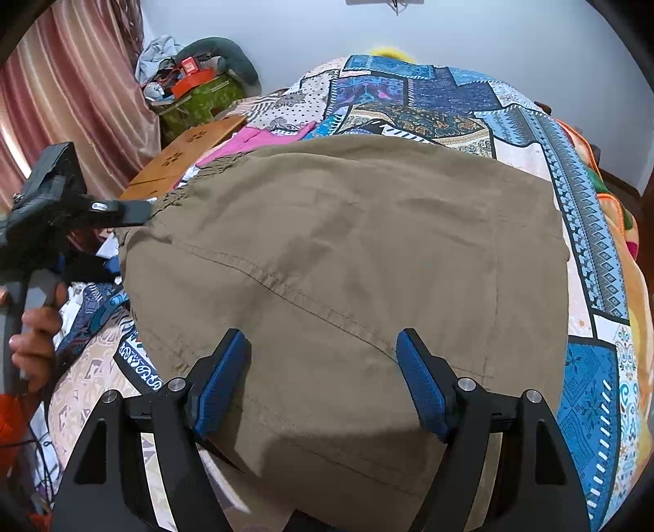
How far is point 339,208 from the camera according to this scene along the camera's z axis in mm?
171

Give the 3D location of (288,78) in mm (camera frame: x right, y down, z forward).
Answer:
(-199, -1246, 1278)

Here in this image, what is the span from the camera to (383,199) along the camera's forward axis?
0.180 metres

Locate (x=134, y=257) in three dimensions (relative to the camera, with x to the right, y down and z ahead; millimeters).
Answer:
(-146, -11, 160)

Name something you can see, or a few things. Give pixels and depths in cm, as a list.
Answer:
- folded olive-green cotton pants (347, 253): 15.0 cm

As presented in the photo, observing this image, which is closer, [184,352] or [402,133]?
[184,352]

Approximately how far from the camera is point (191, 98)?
1092 millimetres

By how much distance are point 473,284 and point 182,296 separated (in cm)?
18.0

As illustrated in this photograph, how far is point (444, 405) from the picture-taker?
62 millimetres

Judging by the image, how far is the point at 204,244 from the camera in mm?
159

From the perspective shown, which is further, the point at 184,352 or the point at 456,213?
the point at 456,213

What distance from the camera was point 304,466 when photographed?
0.082m

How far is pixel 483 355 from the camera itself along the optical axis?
11.0 centimetres

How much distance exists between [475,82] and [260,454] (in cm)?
72.7

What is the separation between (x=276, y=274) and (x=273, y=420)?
78mm

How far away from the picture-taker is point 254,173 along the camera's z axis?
0.192m

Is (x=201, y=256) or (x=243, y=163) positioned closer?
(x=201, y=256)

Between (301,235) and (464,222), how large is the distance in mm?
124
